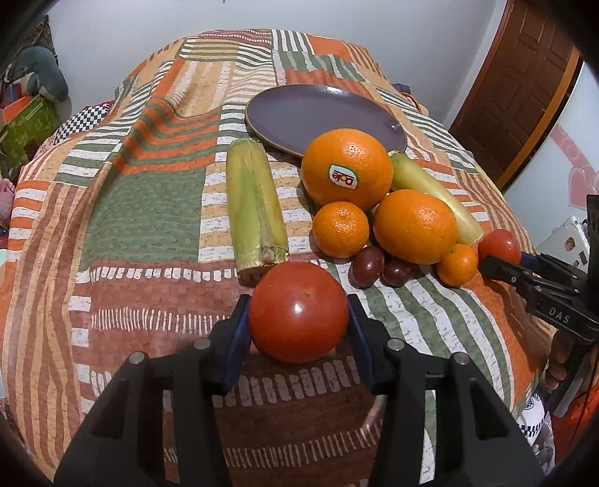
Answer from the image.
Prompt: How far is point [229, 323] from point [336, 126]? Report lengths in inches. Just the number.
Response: 10.0

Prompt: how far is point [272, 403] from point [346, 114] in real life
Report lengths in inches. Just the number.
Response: 12.7

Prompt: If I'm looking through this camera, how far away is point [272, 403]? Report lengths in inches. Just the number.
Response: 3.4

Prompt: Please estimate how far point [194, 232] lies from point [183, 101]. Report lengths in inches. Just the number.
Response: 8.7

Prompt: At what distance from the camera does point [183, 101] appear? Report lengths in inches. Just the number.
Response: 9.5

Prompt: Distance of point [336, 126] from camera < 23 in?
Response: yes

